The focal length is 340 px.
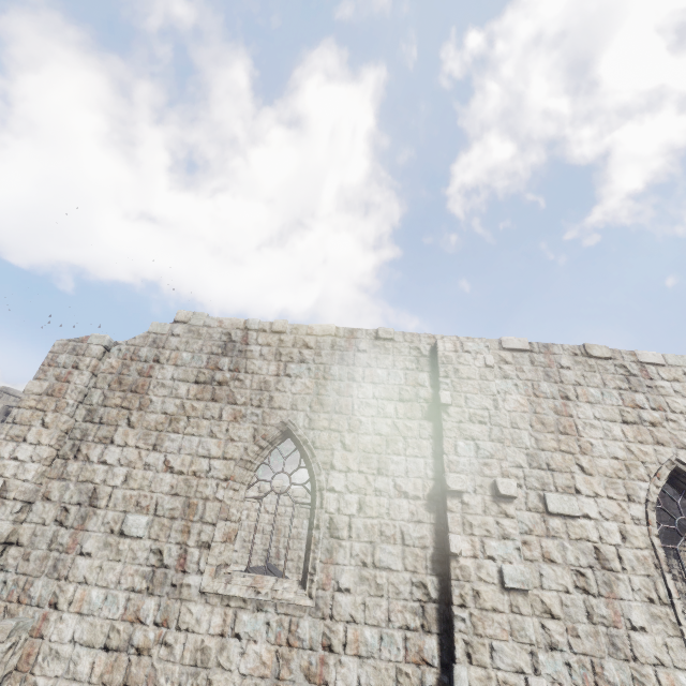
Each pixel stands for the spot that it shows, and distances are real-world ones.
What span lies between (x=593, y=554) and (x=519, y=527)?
4.33 ft

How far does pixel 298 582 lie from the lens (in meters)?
6.54

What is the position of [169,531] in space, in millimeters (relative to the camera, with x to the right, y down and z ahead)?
(-3430, 3728, 6797)

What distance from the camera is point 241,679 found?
18.5 feet

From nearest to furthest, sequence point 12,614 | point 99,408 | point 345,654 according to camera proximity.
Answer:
point 345,654, point 12,614, point 99,408

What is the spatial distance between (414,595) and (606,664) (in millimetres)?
3127

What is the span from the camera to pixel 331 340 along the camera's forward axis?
29.4 feet

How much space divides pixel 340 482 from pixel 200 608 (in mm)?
3259

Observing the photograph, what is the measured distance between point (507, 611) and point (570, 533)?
1999 millimetres

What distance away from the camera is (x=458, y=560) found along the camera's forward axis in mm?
6109

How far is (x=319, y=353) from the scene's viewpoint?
877 centimetres

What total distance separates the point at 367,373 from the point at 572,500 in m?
4.88

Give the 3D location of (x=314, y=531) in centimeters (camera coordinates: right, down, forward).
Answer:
(-56, 370, 675)

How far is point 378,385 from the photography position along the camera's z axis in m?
8.25

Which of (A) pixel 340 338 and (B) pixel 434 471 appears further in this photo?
(A) pixel 340 338

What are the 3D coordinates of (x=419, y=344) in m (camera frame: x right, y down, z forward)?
(1.99, 0.04, 8.89)

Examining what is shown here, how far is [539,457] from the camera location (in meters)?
7.29

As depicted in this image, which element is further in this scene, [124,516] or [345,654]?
[124,516]

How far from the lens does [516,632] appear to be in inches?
218

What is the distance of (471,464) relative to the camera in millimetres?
6984

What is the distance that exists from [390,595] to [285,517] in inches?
418

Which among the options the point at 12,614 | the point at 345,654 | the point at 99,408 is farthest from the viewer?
the point at 99,408

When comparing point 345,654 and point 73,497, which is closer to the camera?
point 345,654
